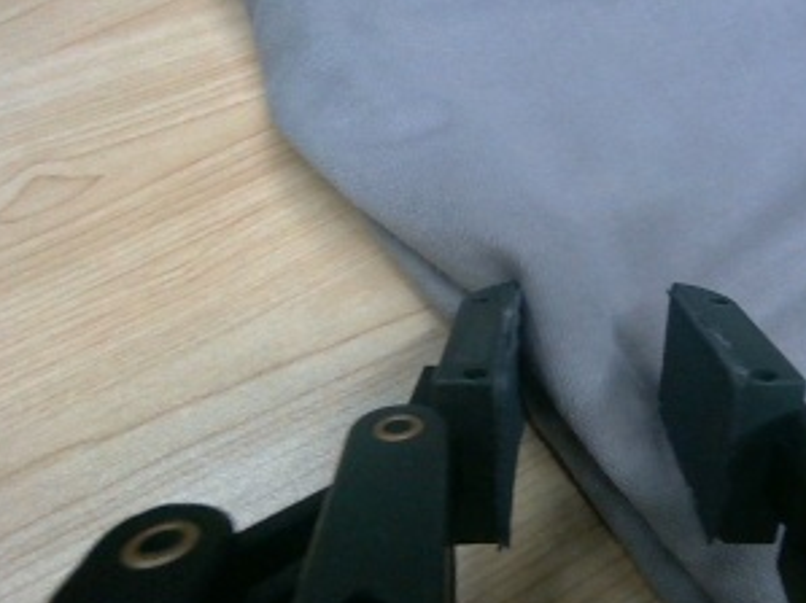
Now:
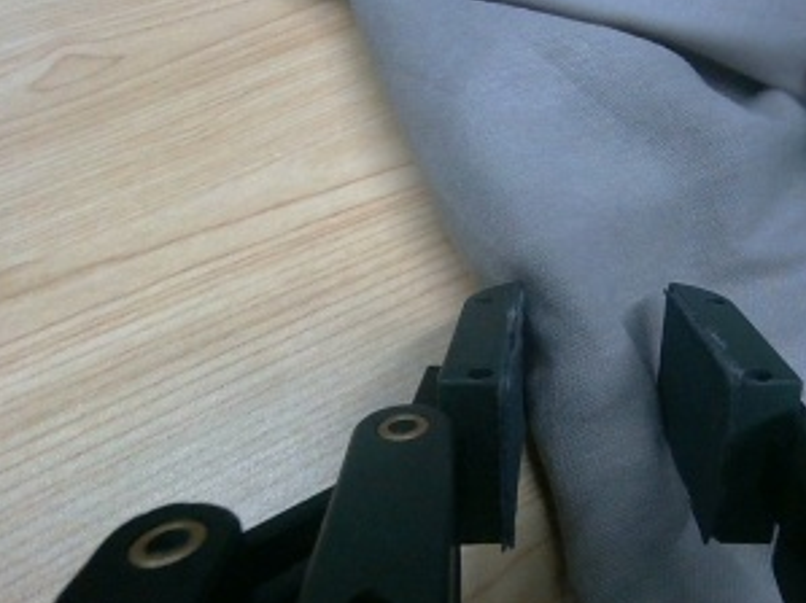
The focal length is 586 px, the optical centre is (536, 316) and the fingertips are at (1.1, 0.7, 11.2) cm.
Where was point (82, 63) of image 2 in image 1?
[53, 186]
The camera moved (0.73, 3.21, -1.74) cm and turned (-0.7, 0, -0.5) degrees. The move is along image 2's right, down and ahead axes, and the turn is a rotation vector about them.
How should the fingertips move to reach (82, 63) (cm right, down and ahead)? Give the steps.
Match in image 1: (53, 186)
Lens distortion: small
Without the rotation = (53, 186) rotated by (0.7, 0, 0.5) degrees = (53, 174)
Shift in y = 174 - 63 = 111 px
Pixels from centre = 174 - 316 = -142 px
Depth = (focal length * move down - pixels from centre * move ahead) / shift = (586 * 3.21 - (-142) * (-1.74)) / 111 = (1881.06 - 247.08) / 111 = 1633.98 / 111 = 14.7 cm
Right of the camera: about -11.5 cm
Down from the camera: about -6.5 cm
Offset = (right, down, depth) - fingertips = (-11.5, -6.5, 14.7) - (1.1, 0.7, 11.2) = (-12.6, -7.2, 3.5) cm
Between the fingers? no
